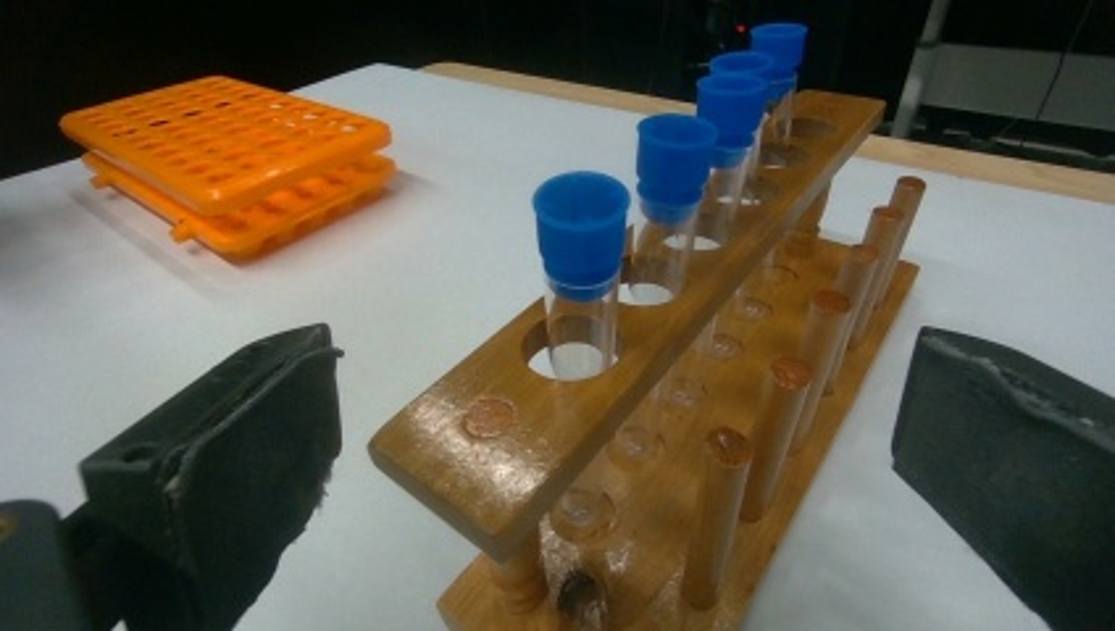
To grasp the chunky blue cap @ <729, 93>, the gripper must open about 0.015 m.
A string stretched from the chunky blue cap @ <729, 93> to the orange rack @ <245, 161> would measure 0.296 m.
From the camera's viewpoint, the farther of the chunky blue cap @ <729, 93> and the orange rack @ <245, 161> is the orange rack.
